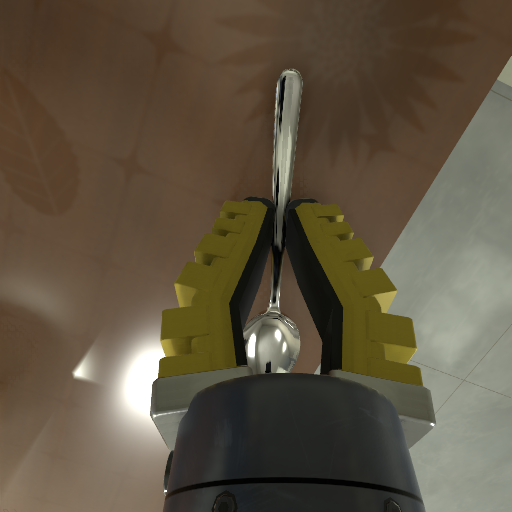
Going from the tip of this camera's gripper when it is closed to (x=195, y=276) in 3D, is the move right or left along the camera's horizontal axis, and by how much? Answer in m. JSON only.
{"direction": "left", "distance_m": 0.027}

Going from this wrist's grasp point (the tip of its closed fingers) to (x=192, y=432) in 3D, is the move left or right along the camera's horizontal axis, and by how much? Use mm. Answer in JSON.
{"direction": "left", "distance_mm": 21}

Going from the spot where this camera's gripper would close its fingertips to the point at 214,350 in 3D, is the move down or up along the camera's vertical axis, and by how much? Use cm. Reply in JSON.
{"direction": "down", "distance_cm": 2.7}

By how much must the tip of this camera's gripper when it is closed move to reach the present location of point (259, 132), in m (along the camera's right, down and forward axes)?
(-0.007, -0.055, 0.033)

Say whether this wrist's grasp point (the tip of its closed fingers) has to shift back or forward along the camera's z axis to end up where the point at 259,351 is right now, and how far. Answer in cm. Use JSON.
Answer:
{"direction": "forward", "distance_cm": 3.9}

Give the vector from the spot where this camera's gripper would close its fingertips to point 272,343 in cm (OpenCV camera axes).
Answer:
(-0.1, 4.7, 3.8)

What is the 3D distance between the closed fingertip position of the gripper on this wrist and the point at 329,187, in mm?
60

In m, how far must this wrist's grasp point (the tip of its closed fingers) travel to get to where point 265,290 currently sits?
0.070

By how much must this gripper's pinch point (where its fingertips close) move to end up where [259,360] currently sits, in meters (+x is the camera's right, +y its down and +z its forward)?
(-0.007, 0.056, 0.040)

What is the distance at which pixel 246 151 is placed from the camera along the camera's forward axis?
15.9 centimetres

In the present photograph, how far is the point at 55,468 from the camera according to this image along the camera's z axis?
0.249m

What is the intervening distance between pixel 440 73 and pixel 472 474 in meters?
1.765

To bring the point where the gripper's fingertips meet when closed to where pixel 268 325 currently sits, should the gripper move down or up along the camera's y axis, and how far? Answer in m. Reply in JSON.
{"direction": "down", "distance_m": 0.037}

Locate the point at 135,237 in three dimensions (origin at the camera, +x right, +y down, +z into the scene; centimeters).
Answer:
(-6.6, -1.0, 17.7)

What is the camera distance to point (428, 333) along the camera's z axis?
1095 mm

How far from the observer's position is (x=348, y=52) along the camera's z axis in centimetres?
14.2

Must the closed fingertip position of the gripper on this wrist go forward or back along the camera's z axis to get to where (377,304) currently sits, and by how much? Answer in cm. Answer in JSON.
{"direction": "back", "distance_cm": 3.3}

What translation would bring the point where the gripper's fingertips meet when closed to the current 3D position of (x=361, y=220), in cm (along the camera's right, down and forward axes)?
(4.6, -1.4, 4.9)

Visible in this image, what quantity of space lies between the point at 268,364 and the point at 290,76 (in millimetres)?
127

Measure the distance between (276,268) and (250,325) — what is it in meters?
0.034
